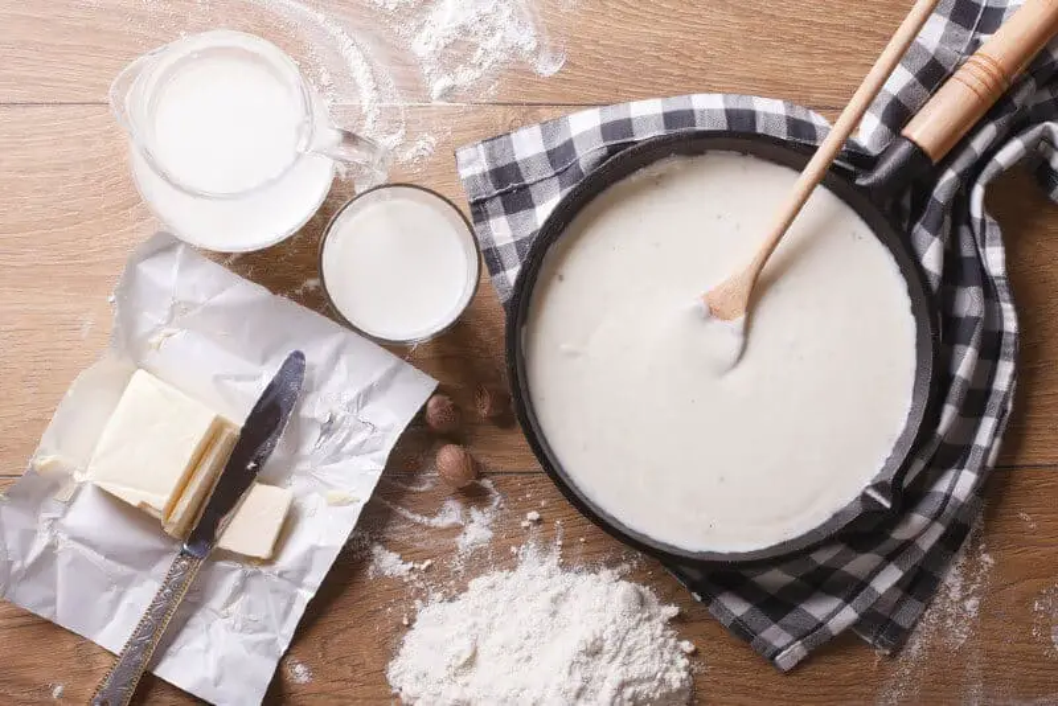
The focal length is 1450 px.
**The knife blade @ (x=250, y=454) is how far from the camera? Reply in plain English.**
The depth is 839 millimeters.

**Is the glass measuring cup in excess of 1000 millimeters from the lens? (Y/N)**
N

**Check whether the distance from the camera to the butter block @ (x=152, y=444) exceeds 1200 millimeters. (Y/N)**
N

**Can you measure the knife blade @ (x=250, y=454) to the cast iron skillet @ (x=773, y=155)? Reply in plain English.**
342 millimeters or so.

